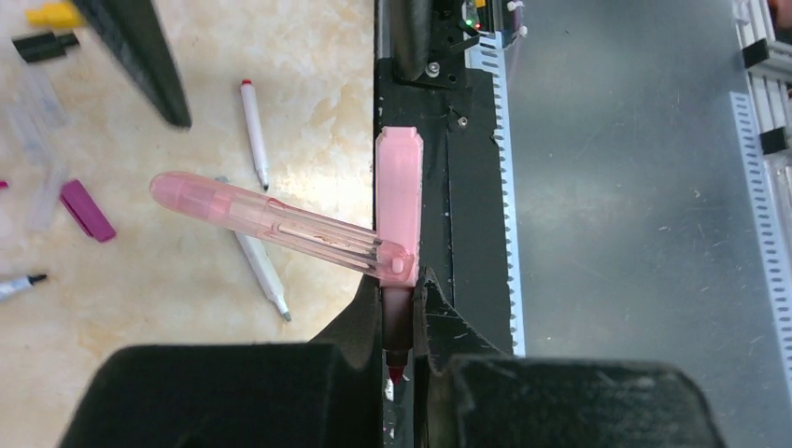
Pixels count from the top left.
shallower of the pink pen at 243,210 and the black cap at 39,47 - The pink pen
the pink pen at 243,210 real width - 12 millimetres
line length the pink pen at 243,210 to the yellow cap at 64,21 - 267 millimetres
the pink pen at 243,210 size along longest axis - 84 millimetres
